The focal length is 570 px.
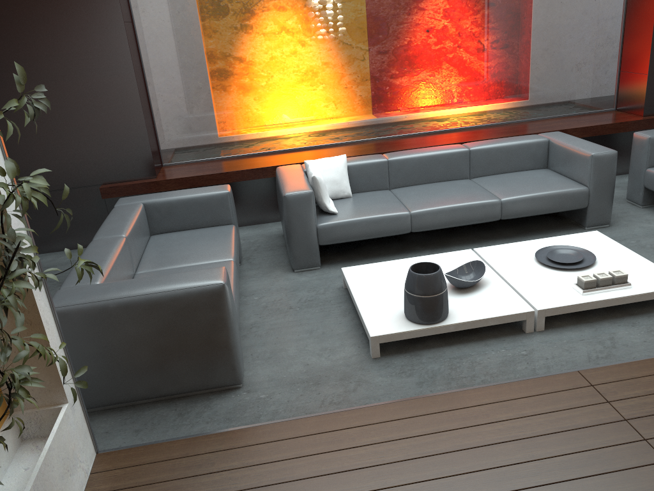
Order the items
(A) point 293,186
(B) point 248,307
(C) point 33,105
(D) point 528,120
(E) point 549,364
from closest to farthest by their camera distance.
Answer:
(C) point 33,105 < (E) point 549,364 < (B) point 248,307 < (A) point 293,186 < (D) point 528,120

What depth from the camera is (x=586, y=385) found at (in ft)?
9.51

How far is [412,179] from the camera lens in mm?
5104

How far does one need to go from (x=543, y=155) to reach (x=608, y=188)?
2.42 feet

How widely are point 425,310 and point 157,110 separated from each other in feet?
12.0

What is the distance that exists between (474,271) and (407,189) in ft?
4.65

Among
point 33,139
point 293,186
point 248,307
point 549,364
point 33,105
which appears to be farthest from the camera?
point 33,139

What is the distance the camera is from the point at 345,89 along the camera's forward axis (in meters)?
5.81

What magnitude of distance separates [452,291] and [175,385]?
1799mm

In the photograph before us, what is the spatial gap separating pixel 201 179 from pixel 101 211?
1016mm

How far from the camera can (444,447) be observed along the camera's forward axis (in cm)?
258

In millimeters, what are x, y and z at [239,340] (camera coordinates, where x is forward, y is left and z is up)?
(3119, 484, -522)

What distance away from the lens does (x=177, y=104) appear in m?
5.62

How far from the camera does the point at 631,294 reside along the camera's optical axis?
3433mm

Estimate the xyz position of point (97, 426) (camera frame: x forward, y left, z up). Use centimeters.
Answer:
(297, 121, -95)

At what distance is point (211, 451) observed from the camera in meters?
2.70

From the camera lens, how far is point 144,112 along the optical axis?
17.1 ft

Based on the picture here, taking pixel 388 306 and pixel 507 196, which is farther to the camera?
pixel 507 196

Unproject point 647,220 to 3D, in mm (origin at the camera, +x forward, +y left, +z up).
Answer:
(4870, -2760, 217)

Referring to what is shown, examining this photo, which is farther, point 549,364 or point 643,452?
point 549,364

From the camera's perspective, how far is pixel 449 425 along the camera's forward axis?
2716 millimetres

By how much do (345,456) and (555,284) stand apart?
1883 mm

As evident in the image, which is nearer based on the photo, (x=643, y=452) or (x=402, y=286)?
(x=643, y=452)
